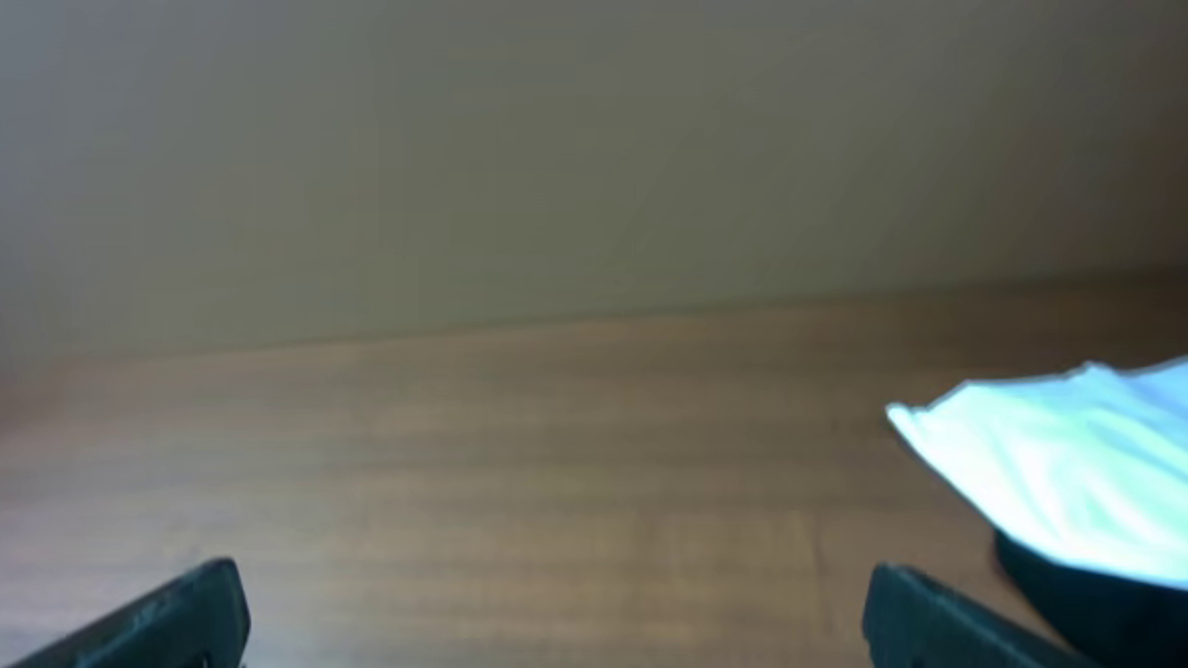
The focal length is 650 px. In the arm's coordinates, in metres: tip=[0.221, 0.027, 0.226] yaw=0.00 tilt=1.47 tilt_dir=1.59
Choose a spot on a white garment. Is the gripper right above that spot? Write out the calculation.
White garment: at (1075, 469)
Where the gripper would land: below the image
Error right in the image ≈ 0.275 m
Error up in the image ≈ 0.239 m
Image right, in the arm's axes = (cos(yaw), sin(yaw)) = (cos(0.00), sin(0.00)) = (1.000, 0.000)
Image up, in the arm's axes = (-sin(yaw), cos(yaw)) = (0.000, 1.000)
Move = error right × image right + error up × image up = 0.275 × (1.000, 0.000) + 0.239 × (0.000, 1.000) = (0.275, 0.239) m
Goal = tip + move = (0.221, 0.027) + (0.275, 0.239) = (0.496, 0.266) m
Length of the move = √(0.275² + 0.239²) = 0.364 m
Lined up (within 0.02 m)? 0.364 ≥ 0.02, so no
